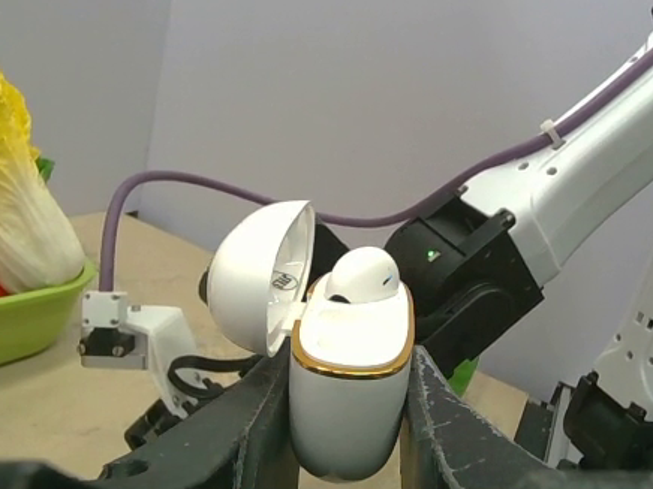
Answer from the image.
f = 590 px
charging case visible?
yep
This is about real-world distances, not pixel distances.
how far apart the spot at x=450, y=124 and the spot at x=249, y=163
roughly 32.1 centimetres
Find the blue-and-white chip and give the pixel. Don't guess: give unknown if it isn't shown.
unknown
